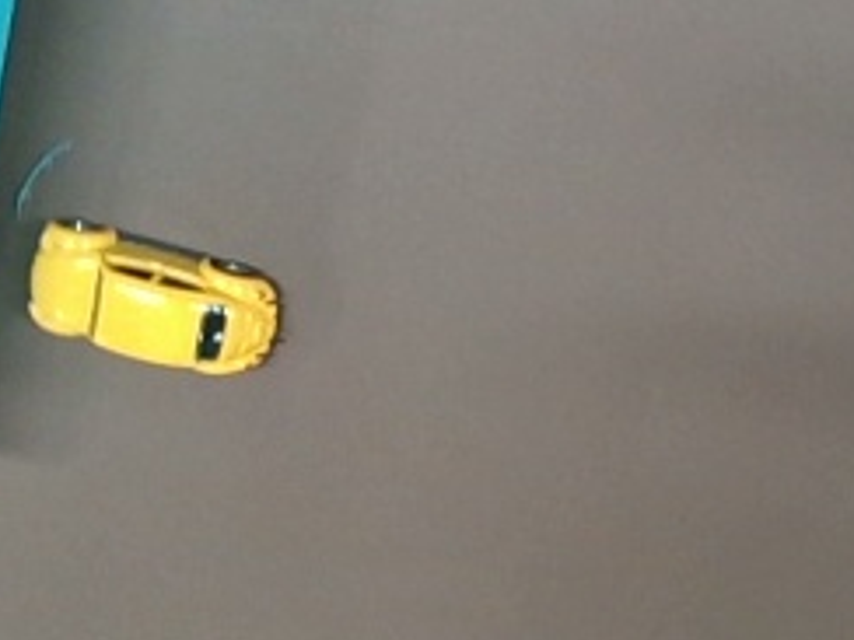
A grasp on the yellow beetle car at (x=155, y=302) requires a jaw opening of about 5 centimeters.
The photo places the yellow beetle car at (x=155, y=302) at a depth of 56 centimeters.
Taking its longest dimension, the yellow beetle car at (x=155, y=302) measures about 11 centimeters.
